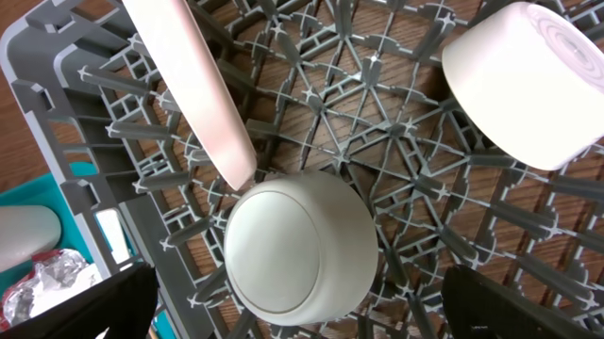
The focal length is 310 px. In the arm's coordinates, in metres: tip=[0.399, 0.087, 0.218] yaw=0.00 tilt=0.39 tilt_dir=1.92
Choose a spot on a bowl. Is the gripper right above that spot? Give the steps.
Bowl: at (300, 247)
Where the gripper would land: (322, 214)
Offset right in the picture ≈ -0.013 m
Offset up in the picture ≈ -0.021 m
Picture right, in the arm's axes = (cos(yaw), sin(yaw)) = (cos(0.00), sin(0.00)) = (1.000, 0.000)
Picture up, in the arm's axes = (-sin(yaw), cos(yaw)) = (0.000, 1.000)
Move = offset right * picture right + offset up * picture up = -0.013 * (1.000, 0.000) + (-0.021) * (0.000, 1.000) = (-0.013, -0.021) m
Goal = tip + move = (0.399, 0.087) + (-0.013, -0.021) = (0.386, 0.066) m
Distance to move = sqrt((-0.013)^2 + (-0.021)^2) = 0.025 m
Lined up (within 0.02 m)? 0.025 >= 0.02, so no
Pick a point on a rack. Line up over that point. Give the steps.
Rack: at (86, 104)
Where the gripper would land: (322, 214)
Offset right in the picture ≈ -0.247 m
Offset up in the picture ≈ 0.086 m
Picture right, in the arm's axes = (cos(yaw), sin(yaw)) = (cos(0.00), sin(0.00)) = (1.000, 0.000)
Picture up, in the arm's axes = (-sin(yaw), cos(yaw)) = (0.000, 1.000)
Move = offset right * picture right + offset up * picture up = -0.247 * (1.000, 0.000) + 0.086 * (0.000, 1.000) = (-0.247, 0.086) m
Goal = tip + move = (0.399, 0.087) + (-0.247, 0.086) = (0.152, 0.173) m
Distance to move = sqrt((-0.247)^2 + 0.086^2) = 0.262 m
Lined up to begin with (within 0.02 m)? 0.262 >= 0.02, so no
